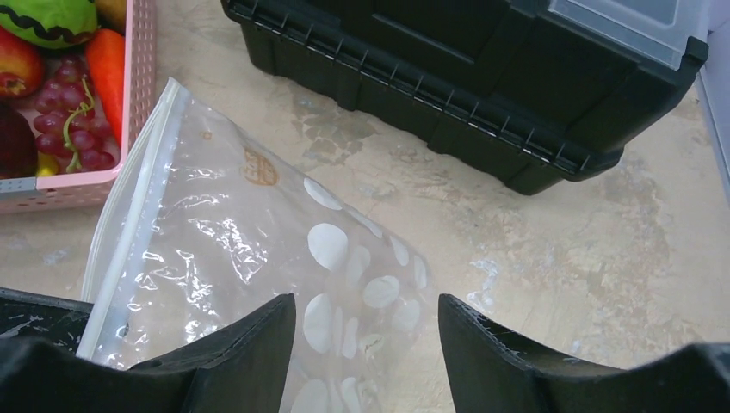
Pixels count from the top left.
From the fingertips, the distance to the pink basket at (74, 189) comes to 11.7 in.
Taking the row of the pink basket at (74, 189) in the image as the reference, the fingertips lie below it.
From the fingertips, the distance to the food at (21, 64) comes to 17.0 in.
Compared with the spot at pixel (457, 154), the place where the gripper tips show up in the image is lower.
